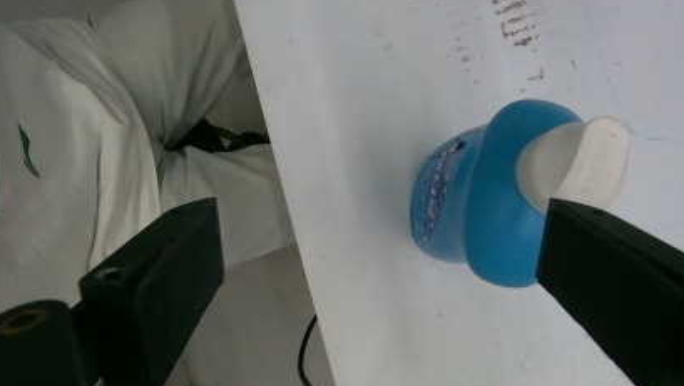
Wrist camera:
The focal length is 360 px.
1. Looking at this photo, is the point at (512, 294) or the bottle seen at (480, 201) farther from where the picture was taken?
That would be the point at (512, 294).
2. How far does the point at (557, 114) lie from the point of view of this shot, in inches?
About 5.8 in from the camera.
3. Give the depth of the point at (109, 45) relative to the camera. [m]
Approximately 0.440 m.
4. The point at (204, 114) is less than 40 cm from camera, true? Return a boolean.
false
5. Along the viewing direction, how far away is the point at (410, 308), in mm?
307 mm or so.
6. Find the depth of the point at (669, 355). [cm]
6.3 cm, roughly.
